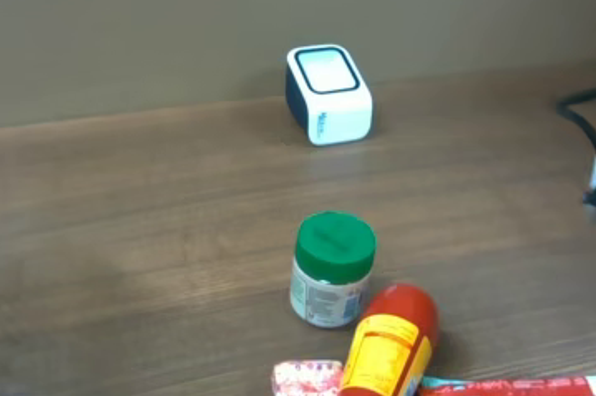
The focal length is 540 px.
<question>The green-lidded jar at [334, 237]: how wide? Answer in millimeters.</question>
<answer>The green-lidded jar at [334, 237]: about 62 mm.</answer>
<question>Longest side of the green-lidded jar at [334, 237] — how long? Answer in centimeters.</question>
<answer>Approximately 9.9 cm.</answer>
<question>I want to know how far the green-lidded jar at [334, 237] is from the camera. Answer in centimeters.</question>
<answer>Roughly 44.9 cm.</answer>
